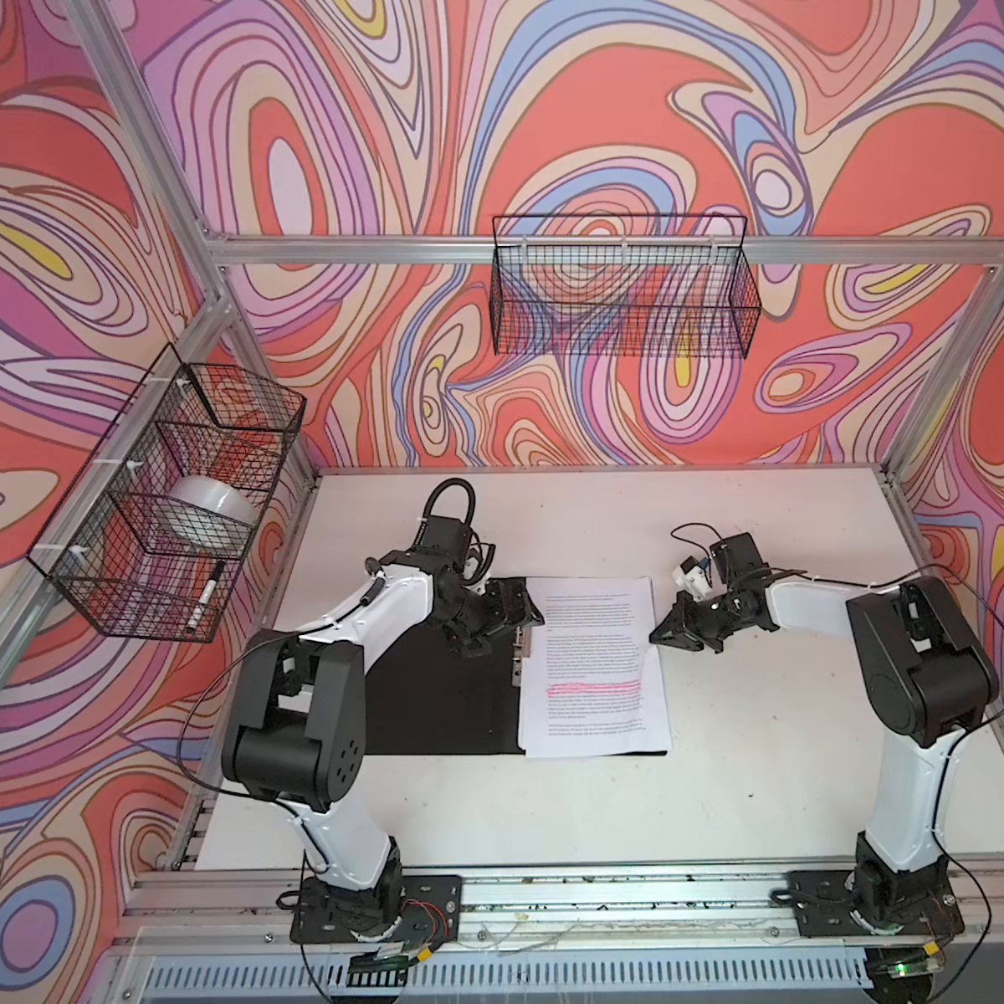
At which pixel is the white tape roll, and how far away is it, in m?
(203, 512), 0.708 m
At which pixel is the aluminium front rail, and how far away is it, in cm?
(190, 915), 75.4 cm
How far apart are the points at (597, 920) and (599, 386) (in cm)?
84.3
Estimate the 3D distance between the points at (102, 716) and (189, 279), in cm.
61.9
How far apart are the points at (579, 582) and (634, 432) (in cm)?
35.0
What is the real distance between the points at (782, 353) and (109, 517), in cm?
102.9
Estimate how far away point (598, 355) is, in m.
1.108
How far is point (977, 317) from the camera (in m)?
1.005
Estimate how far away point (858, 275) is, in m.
0.991
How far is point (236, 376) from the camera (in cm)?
84.0
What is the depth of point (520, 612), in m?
0.833
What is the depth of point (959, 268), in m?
0.974
